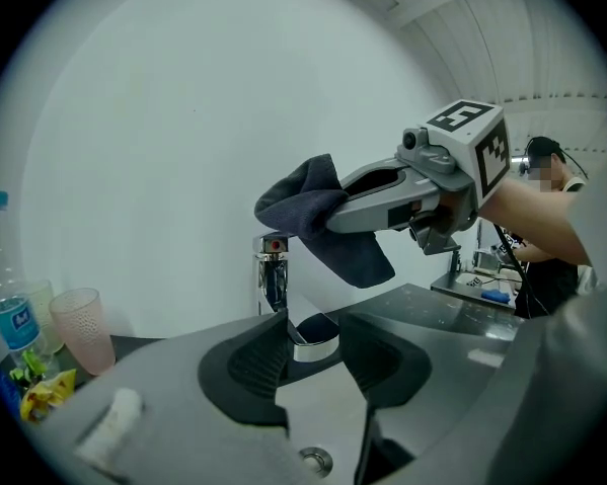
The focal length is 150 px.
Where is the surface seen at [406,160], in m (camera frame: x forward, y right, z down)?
(0.126, 0.105, -0.084)

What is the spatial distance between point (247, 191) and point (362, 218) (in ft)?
0.64

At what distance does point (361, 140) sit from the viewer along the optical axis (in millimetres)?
340

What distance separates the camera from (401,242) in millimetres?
434

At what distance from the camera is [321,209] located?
0.12m

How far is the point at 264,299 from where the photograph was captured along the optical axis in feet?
0.60

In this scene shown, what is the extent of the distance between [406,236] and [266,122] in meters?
0.51

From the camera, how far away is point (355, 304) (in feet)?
1.14

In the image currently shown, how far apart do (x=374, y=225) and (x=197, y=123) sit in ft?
0.98

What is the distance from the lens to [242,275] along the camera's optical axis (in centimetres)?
24.4

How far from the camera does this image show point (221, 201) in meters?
0.22

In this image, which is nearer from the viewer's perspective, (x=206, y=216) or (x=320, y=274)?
(x=206, y=216)

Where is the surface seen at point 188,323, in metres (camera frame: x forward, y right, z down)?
(0.204, -0.190, 0.134)

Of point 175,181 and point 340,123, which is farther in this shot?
point 340,123

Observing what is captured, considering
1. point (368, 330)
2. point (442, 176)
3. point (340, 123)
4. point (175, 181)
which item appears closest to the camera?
point (368, 330)

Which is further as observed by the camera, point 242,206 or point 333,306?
point 333,306

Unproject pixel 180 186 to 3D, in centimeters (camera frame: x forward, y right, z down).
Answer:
(18.7, -18.4, -8.2)

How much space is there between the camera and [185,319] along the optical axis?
0.662ft

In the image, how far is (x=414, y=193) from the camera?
0.10m

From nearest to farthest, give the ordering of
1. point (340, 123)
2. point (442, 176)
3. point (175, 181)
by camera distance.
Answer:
point (442, 176) < point (175, 181) < point (340, 123)

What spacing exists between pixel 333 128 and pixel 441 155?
0.28 meters

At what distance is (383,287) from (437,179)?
37.8 cm

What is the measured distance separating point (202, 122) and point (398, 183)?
0.969 feet
